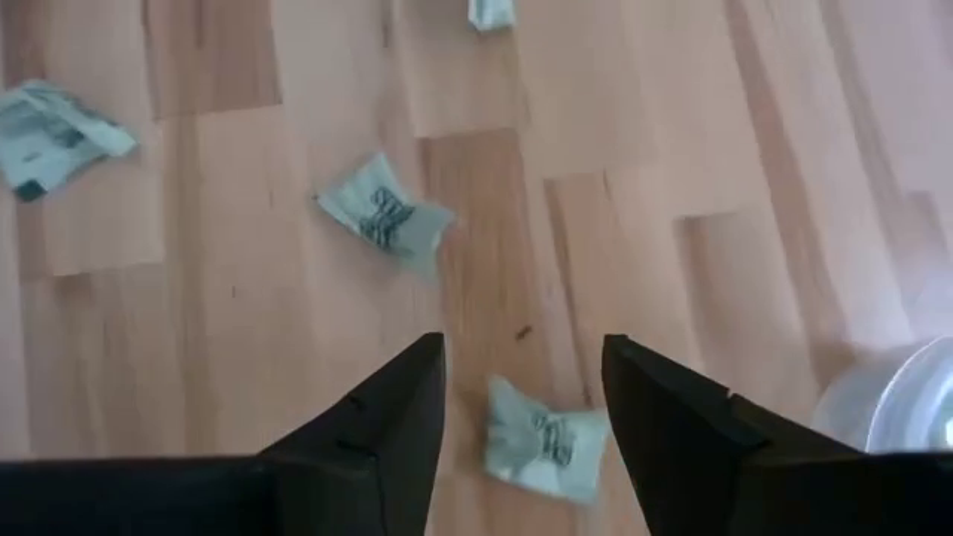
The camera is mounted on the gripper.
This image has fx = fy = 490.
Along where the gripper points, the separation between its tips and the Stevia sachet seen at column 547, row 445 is 3.7 centimetres.
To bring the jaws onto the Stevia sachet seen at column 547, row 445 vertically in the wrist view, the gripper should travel 5.8 centimetres down.
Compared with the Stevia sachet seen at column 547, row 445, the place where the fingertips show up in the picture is higher.
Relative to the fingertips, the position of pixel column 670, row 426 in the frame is lower.
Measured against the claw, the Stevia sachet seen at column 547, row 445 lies right.
